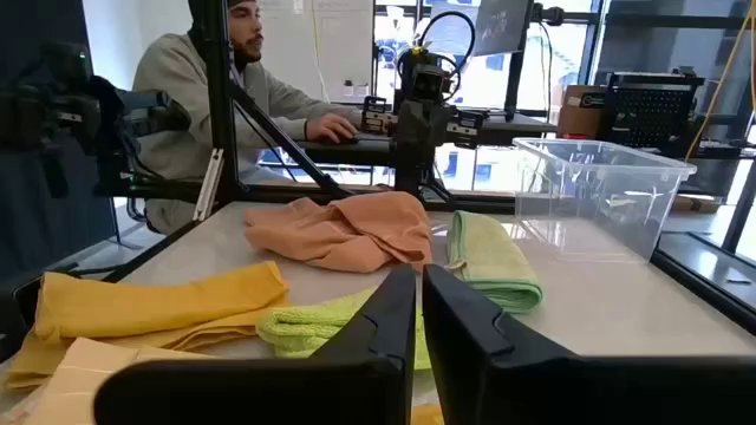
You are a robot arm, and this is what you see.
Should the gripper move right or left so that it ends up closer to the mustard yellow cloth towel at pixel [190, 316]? Left
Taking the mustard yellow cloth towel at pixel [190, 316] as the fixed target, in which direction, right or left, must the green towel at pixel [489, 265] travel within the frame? Left
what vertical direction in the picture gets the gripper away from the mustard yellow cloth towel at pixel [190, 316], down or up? Up
